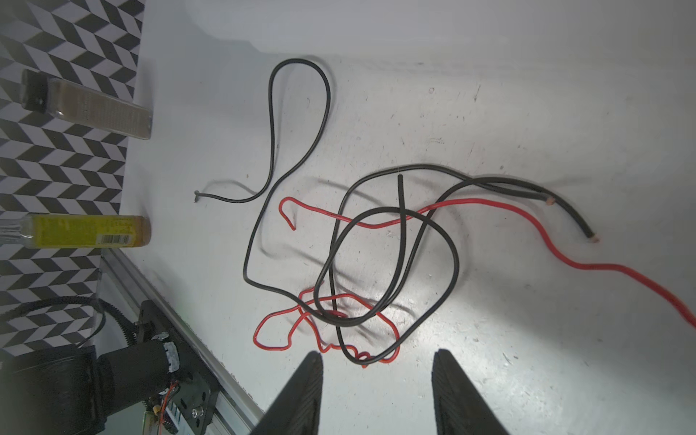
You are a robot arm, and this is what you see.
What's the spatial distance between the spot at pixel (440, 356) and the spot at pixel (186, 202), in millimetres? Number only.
363
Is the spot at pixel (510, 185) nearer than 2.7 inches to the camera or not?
no
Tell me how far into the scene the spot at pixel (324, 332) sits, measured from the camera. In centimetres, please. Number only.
20.4
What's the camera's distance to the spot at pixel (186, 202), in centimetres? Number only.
32.2
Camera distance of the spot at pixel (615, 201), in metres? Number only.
0.112
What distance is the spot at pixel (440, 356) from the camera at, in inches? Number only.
3.3
